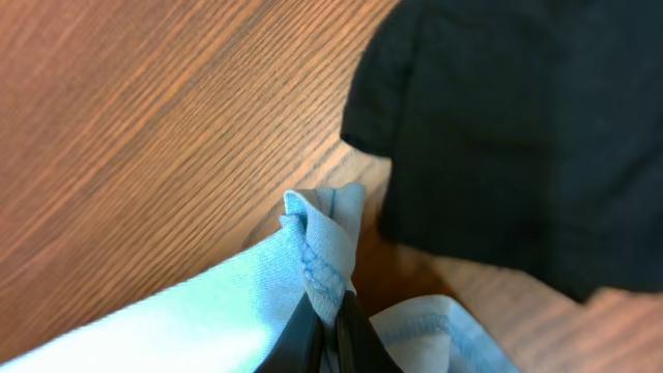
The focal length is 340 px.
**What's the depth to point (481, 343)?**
Roughly 6.0 inches from the viewpoint.

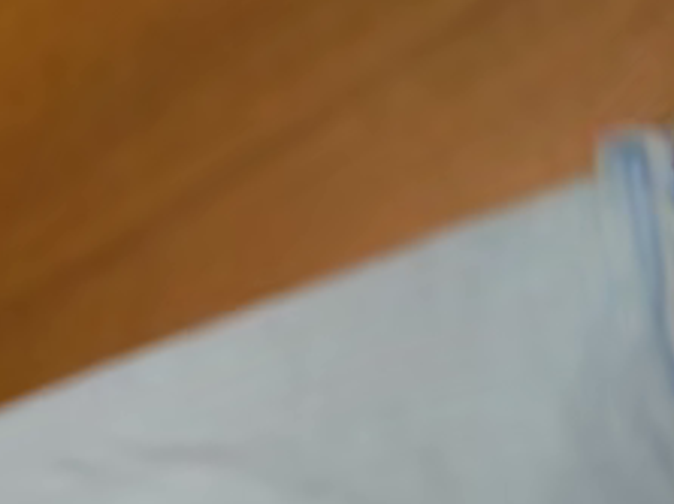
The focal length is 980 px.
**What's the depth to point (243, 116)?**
Roughly 14.2 inches from the viewpoint.

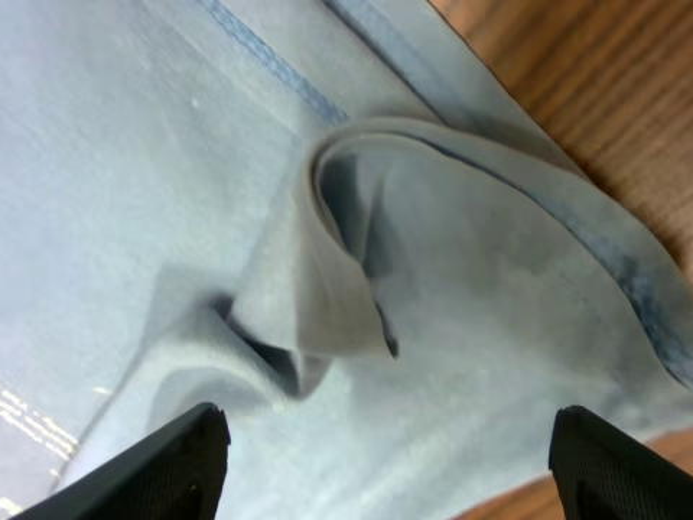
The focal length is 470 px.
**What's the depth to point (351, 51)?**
Roughly 4.2 inches from the viewpoint.

